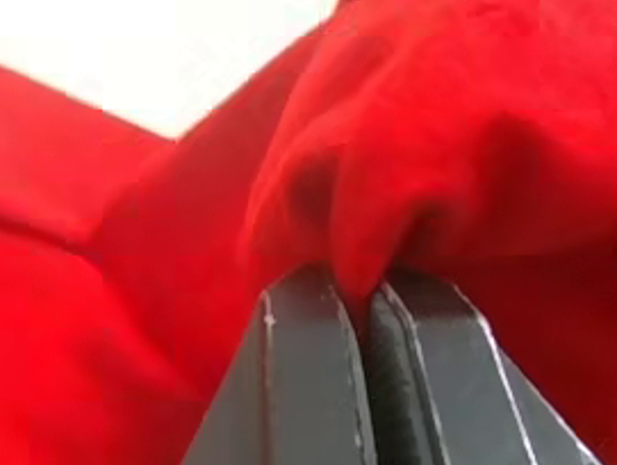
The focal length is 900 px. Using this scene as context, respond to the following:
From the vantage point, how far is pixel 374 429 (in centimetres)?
7.5

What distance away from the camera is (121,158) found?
26.4 centimetres

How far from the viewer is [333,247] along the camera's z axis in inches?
3.65

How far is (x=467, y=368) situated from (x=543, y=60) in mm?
41

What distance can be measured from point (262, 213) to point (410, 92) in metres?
0.03

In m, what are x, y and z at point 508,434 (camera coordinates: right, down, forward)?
(0.015, 0.015, 0.067)

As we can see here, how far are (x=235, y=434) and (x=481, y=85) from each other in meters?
0.04

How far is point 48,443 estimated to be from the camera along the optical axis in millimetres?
182

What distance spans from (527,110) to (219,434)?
0.05 meters

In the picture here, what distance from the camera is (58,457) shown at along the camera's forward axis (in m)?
0.18

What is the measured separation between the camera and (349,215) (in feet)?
0.29

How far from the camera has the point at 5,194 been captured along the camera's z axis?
9.10 inches

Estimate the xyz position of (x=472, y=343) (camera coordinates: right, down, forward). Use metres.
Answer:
(0.013, 0.009, 0.074)

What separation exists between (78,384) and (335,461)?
0.14 metres

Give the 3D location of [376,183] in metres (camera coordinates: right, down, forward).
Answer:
(0.007, -0.005, 0.089)

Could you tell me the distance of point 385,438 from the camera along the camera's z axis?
72 millimetres

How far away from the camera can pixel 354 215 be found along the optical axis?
8.9 centimetres
